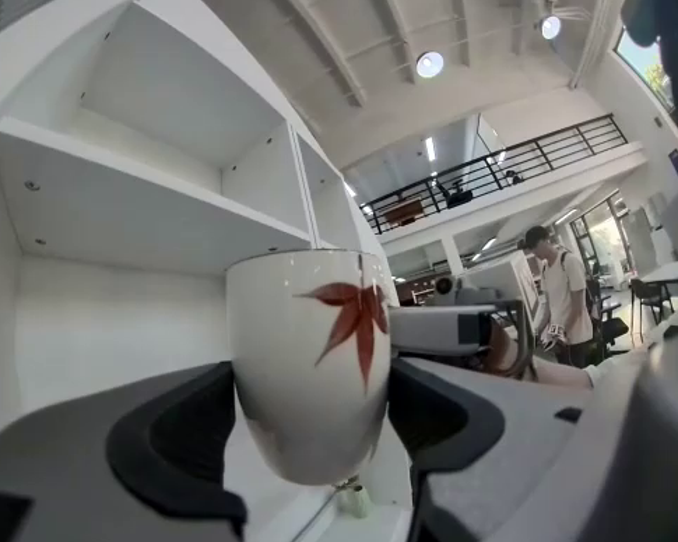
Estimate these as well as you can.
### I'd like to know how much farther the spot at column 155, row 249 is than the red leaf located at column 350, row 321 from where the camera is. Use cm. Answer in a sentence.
With the red leaf located at column 350, row 321 set to zero depth, the spot at column 155, row 249 sits at 16.2 cm.

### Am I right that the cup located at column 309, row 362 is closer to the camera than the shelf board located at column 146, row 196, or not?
Yes.

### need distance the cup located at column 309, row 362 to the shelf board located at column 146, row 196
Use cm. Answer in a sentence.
A straight line from the cup located at column 309, row 362 to the shelf board located at column 146, row 196 would be 20.3 cm long.

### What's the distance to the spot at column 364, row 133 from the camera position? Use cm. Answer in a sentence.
The spot at column 364, row 133 sits 482.9 cm from the camera.

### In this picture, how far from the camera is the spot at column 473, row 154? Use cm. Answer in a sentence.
The camera is separated from the spot at column 473, row 154 by 539.3 cm.

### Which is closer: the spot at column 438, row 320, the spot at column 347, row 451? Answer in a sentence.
Weighing the spot at column 438, row 320 against the spot at column 347, row 451 for camera distance, the nearer is the spot at column 347, row 451.

